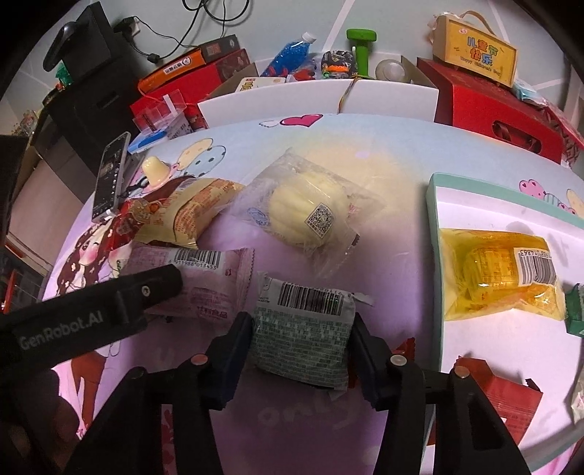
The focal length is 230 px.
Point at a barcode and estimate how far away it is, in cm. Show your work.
Location: (299, 297)
Endpoints: (279, 293), (342, 306)
Size in pixels = sqrt((342 - 279)**2 + (306 - 293)**2) = 64 px
Physical size ~ 3.2 cm
Distance from the camera = focal length * physical size / size in pixels = 230 * 3.2 / 64 = 11.5 cm
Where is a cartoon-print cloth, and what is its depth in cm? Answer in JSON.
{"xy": [283, 426], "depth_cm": 10.9}
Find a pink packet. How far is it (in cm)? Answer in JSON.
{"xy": [215, 277], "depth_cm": 13.8}
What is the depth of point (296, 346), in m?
0.105
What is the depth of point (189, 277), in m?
0.130
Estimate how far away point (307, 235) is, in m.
0.142
